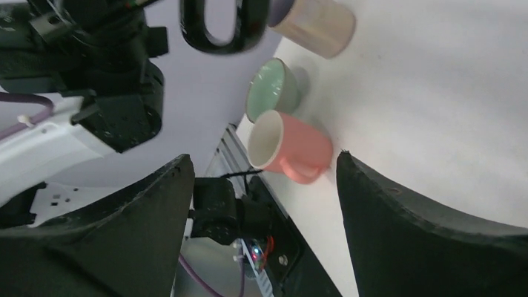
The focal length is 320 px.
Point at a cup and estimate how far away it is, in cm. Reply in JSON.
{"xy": [289, 148], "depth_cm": 40.1}
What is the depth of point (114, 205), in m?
0.086
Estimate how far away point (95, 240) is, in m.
0.064
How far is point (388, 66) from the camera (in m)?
0.420
